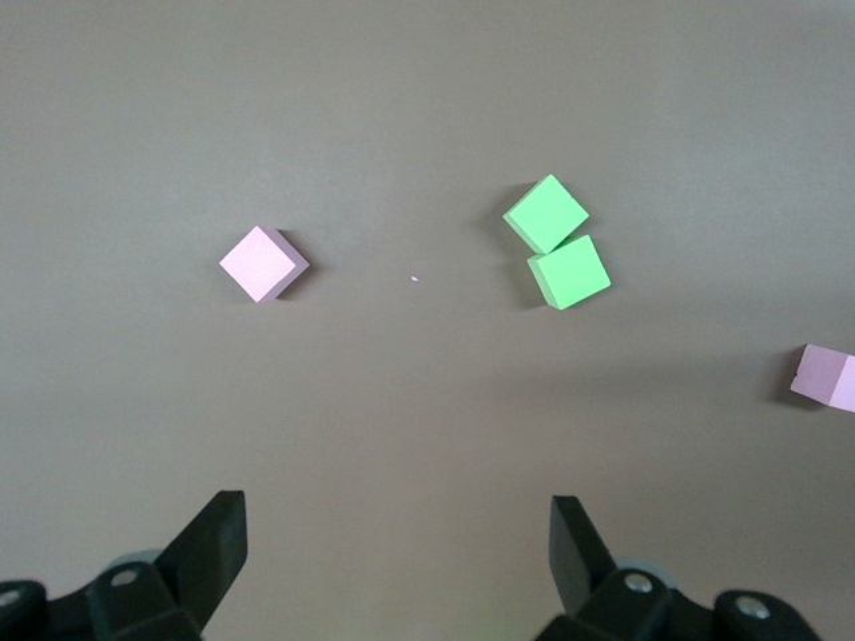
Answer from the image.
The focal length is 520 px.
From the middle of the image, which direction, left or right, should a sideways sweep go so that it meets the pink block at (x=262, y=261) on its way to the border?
left
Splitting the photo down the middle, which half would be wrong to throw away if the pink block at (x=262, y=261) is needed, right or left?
left
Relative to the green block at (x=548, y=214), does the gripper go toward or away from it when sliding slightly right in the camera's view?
toward
